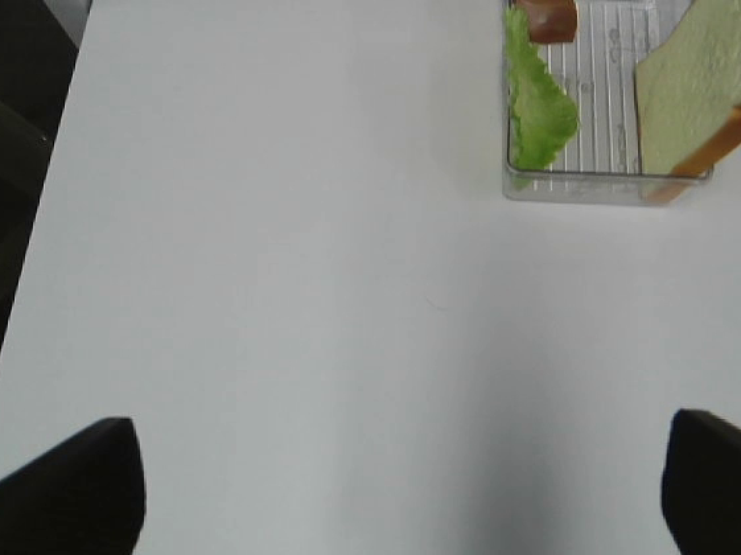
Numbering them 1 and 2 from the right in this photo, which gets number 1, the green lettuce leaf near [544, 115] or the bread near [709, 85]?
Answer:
The bread
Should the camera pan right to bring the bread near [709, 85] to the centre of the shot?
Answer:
Yes
